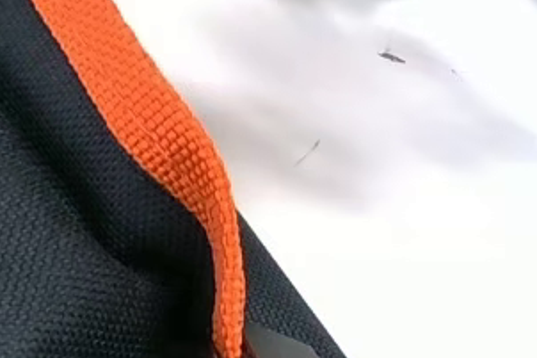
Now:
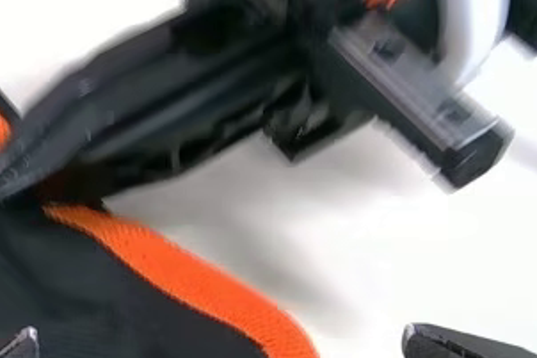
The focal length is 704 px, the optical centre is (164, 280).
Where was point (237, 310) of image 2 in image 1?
moved
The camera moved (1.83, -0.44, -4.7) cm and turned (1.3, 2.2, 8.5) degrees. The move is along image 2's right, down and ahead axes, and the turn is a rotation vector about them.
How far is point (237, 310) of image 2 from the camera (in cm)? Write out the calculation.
Match in image 1: it moved, so can't triangulate
Depth by eye ≈ 15.5 cm
